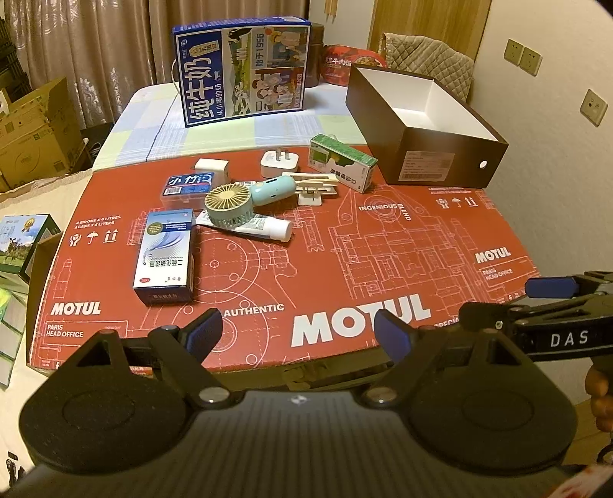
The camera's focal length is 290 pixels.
Can you measure the mint hand fan at column 238, row 201 to the cream clip stand at column 316, row 185, in centimetres? A rough figure will do. Answer: The distance is about 12 cm.
Estimate how far from the lens the cream clip stand at column 316, row 185 is. In centimetres, please. A rough figure will do. Answer: Approximately 41 cm.
Now find how far the point at column 407, row 262 is from the blue medicine box at column 166, row 256. In centimetres, please. A rough figure will do. Answer: About 31 cm apart.
